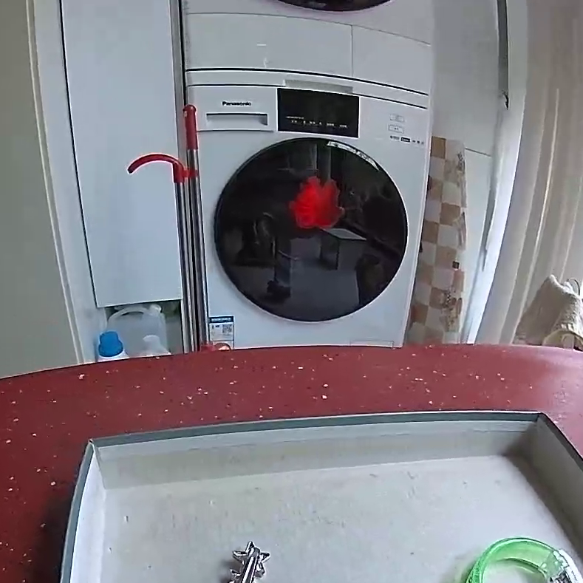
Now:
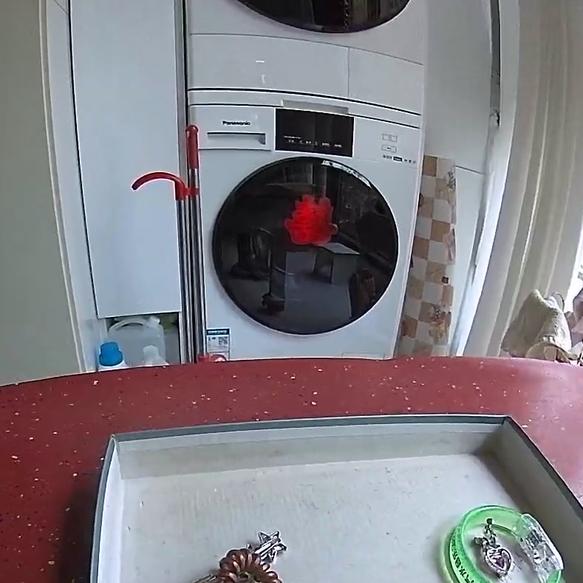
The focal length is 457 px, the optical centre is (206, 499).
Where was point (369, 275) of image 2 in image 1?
[377, 261]
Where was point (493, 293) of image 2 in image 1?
[506, 279]
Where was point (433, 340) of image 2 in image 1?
[444, 326]
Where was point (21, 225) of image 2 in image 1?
[11, 213]
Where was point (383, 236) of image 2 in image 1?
[390, 221]
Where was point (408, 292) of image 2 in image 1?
[418, 277]
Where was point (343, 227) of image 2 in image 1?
[349, 213]
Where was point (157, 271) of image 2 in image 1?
[157, 257]
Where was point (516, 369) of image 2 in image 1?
[543, 359]
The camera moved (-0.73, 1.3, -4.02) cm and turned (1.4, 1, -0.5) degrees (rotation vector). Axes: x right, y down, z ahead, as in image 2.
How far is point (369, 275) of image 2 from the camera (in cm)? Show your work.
Match in image 1: (377, 261)
Lens distortion: too large to triangulate
Depth by eye ≈ 107.4 cm
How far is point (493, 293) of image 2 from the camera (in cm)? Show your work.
Match in image 1: (506, 279)
Lens distortion: too large to triangulate
Depth by eye ≈ 97.4 cm
